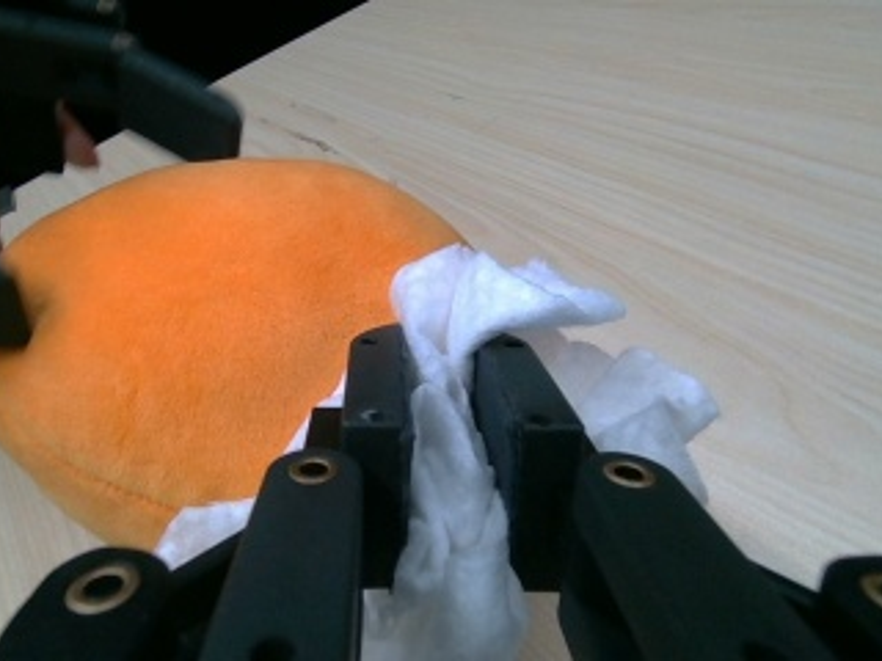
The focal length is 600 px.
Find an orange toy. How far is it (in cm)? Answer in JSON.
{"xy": [205, 276], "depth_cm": 11.7}
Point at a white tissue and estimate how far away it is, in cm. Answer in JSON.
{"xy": [453, 615], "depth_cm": 7.7}
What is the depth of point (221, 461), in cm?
9.7
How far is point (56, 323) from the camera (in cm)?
12.9
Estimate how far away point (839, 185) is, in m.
0.229
